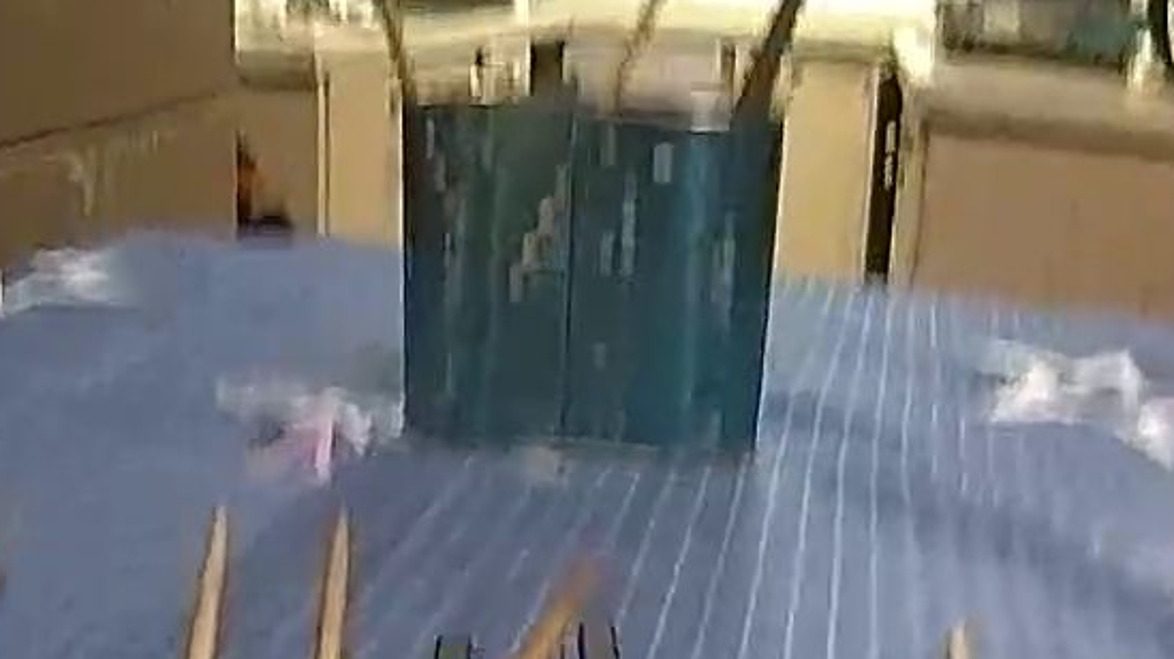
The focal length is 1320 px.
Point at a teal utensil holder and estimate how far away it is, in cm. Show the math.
Pixel: (584, 259)
Edges: (405, 266), (768, 280)
Span in pixels = √((768 - 405)² + (280 - 266)²) = 363 px
Actual span ≈ 14.3 cm
Distance from the camera = focal length · actual span / span in pixels = 1320 · 14.3 / 363 = 52.0 cm
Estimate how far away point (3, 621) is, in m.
0.37
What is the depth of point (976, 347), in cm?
68.5
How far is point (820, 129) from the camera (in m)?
2.99
